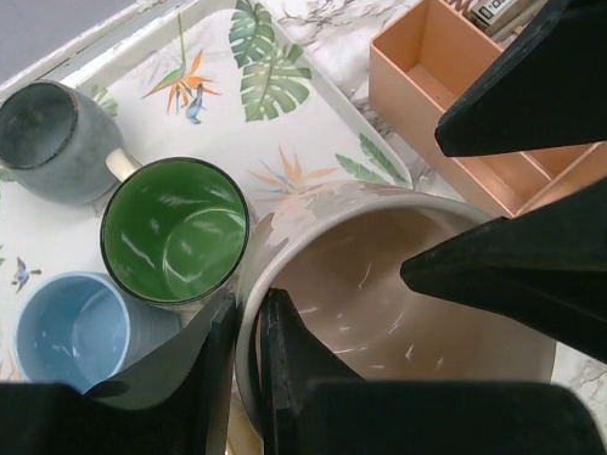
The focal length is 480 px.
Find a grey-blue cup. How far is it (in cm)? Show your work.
Location: (48, 134)
Edges: (15, 178), (93, 101)
Size in pixels = √((93 - 15)² + (178 - 101)²) = 110 px
True size ≈ 8.8 cm
Depth = focal length · true size / size in pixels = 480 · 8.8 / 110 = 38.4 cm
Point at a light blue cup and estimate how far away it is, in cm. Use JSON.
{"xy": [80, 330], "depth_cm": 41.4}
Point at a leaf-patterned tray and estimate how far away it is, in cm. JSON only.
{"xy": [213, 86], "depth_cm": 46.4}
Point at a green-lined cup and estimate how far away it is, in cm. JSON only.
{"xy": [175, 225], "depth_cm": 41.2}
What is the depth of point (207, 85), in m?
0.465
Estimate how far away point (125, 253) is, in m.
0.337
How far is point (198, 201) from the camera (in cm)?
39.5
